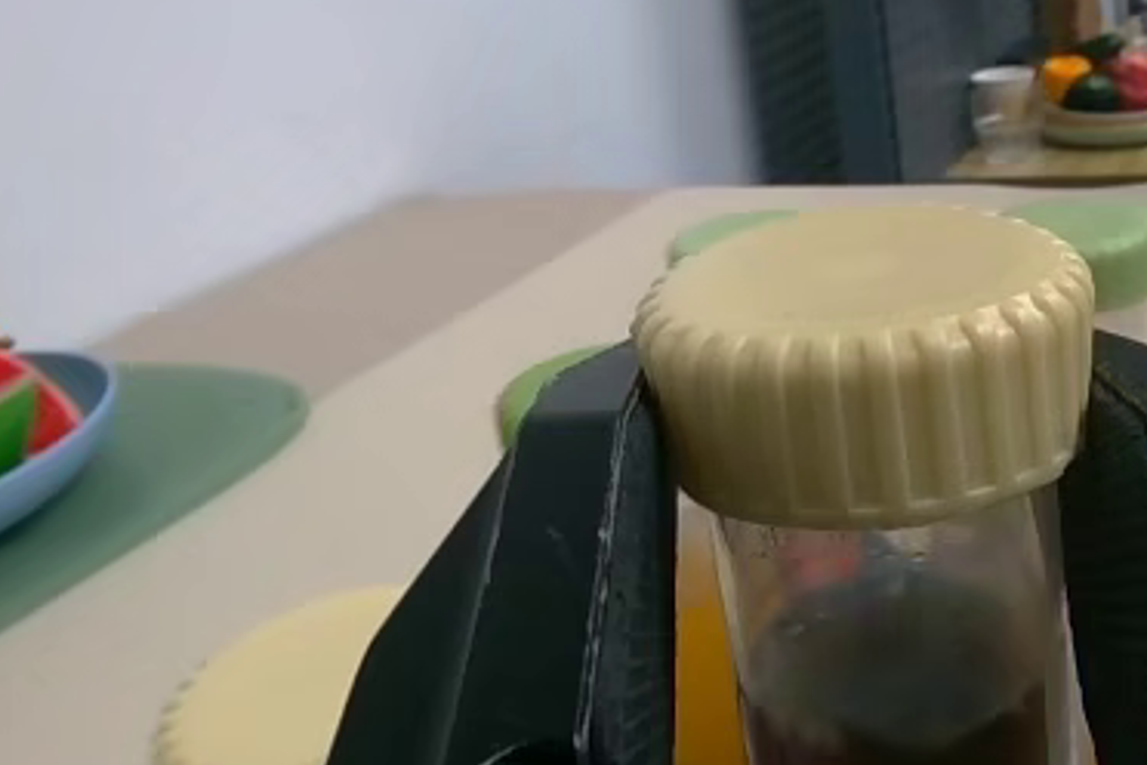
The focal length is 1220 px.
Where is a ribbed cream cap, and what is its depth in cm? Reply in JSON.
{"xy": [867, 368], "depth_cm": 7.4}
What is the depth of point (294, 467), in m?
0.46
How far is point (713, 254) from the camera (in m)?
0.10
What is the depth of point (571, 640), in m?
0.06
